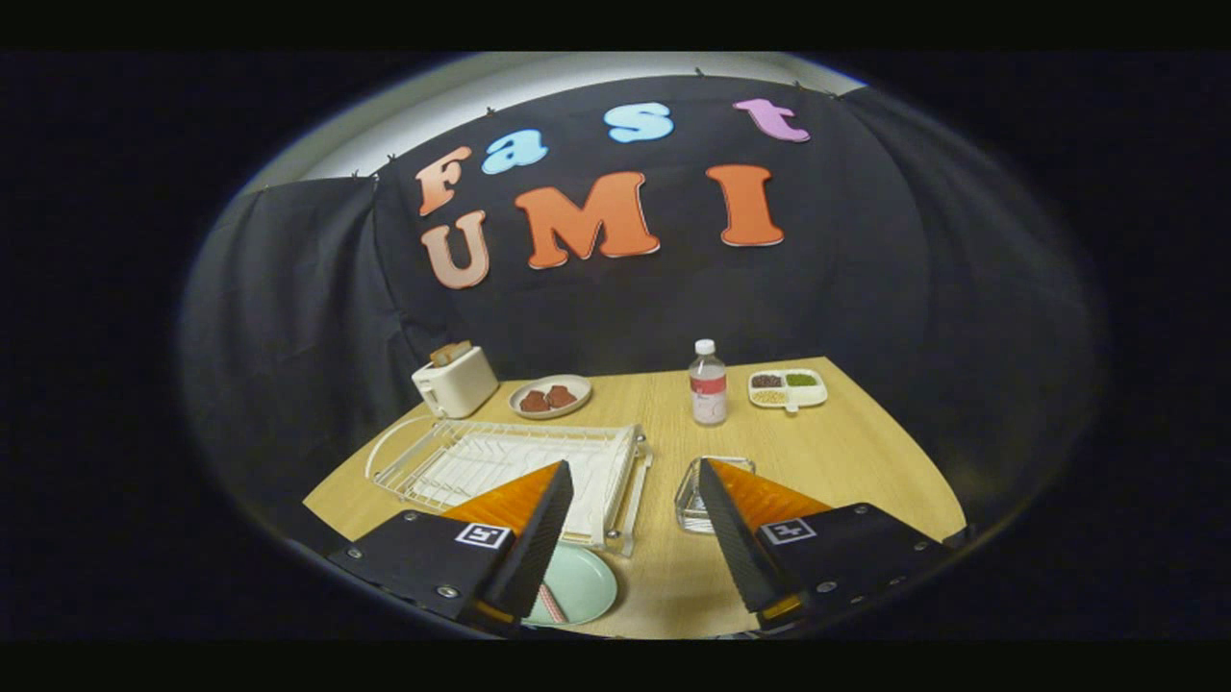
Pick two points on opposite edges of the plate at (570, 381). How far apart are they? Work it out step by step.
Actual size: about 19.4 cm
Edges: (510, 407), (591, 387)
Apparent size = sqrt((591 - 510)^2 + (407 - 387)^2) = 83 px
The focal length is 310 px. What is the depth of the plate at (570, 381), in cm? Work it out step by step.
Distance from the camera = focal length * actual size / apparent size = 310 * 19.4 / 83 = 72.5 cm
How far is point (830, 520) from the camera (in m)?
0.07
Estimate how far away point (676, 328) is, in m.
0.74
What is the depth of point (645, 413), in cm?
59.8
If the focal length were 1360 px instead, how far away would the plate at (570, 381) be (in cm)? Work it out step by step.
Distance from the camera = focal length * actual size / apparent size = 1360 * 19.4 / 83 = 317.9 cm
